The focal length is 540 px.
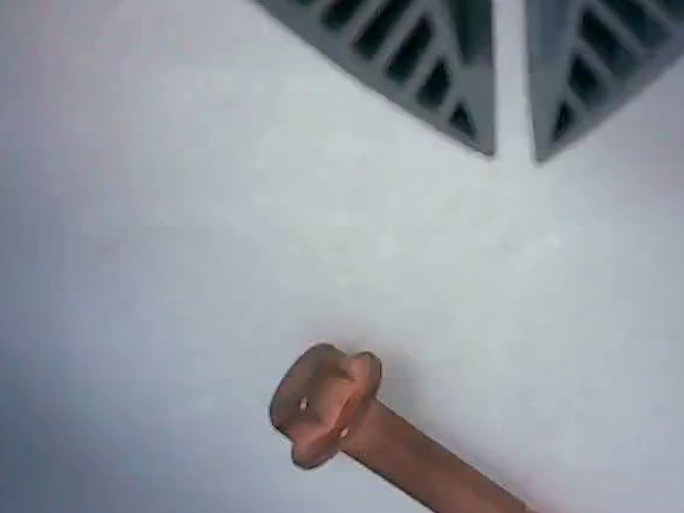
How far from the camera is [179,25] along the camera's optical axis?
0.220 meters

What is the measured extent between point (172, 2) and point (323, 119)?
0.270 ft

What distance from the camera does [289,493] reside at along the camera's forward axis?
0.162 m

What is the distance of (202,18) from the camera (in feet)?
0.726

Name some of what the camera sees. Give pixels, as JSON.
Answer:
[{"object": "white paper", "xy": [146, 216]}]

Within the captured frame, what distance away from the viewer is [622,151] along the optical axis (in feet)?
0.687

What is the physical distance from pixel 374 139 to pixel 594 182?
0.275ft

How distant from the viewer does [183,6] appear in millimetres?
222

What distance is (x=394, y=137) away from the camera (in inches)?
8.11

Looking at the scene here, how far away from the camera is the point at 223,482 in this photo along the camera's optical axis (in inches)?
6.40

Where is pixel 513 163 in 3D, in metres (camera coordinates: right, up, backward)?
(0.065, 0.035, -0.207)

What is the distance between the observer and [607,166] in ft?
0.680

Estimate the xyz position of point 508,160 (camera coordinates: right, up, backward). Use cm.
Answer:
(6.3, 3.6, -20.7)
